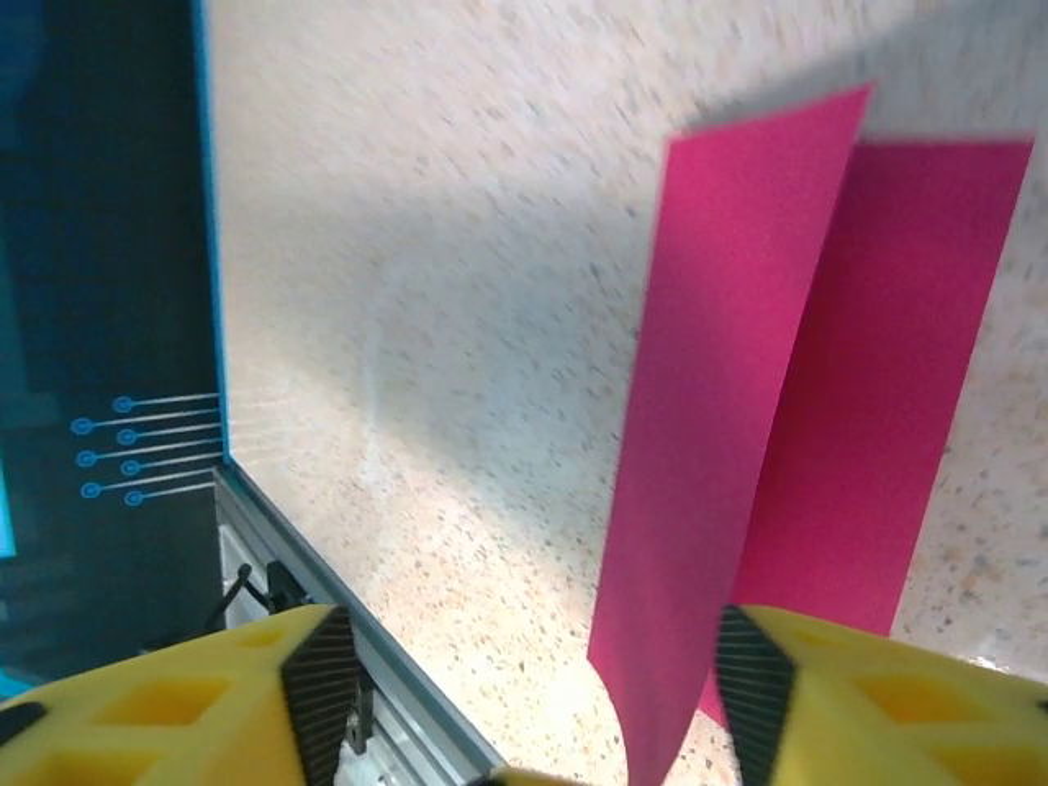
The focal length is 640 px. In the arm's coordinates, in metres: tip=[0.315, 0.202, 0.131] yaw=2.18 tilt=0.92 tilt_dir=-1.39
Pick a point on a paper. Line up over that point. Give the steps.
Paper: pixel (816, 462)
Going straight down, the gripper lands at: (883, 491)
Offset right in the picture ≈ -0.018 m
Offset up in the picture ≈ 0.005 m
Picture right, in the arm's axes = (cos(yaw), sin(yaw)) = (cos(2.18), sin(2.18)) = (-0.572, 0.820)
Picture up, in the arm's axes = (-sin(yaw), cos(yaw)) = (-0.820, -0.572)
Move = offset right × picture right + offset up × picture up = -0.018 × (-0.572, 0.820) + 0.005 × (-0.820, -0.572) = (0.006, -0.018) m
Target = tip + move = (0.315, 0.202) + (0.006, -0.018) = (0.321, 0.184) m
Length of the move = √(0.006² + (-0.018)²) = 0.019 m
Already lined up (within 0.02 m)? 0.019 < 0.02, so yes
